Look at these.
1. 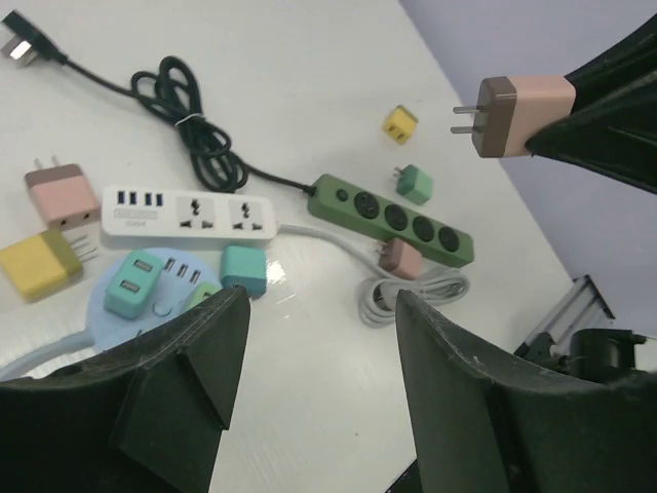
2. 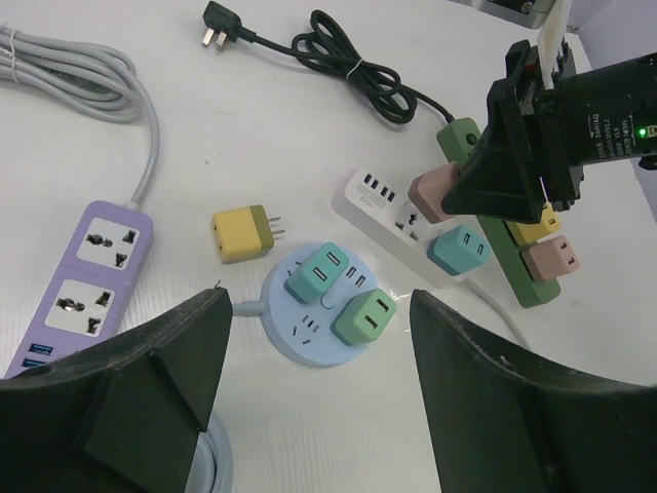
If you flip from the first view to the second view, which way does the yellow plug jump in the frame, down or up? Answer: Down.
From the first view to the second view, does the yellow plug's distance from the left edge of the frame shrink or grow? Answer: Shrink.
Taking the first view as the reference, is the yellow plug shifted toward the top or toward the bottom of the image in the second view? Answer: Toward the bottom.
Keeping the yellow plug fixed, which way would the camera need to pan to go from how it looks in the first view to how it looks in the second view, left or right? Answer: Right.
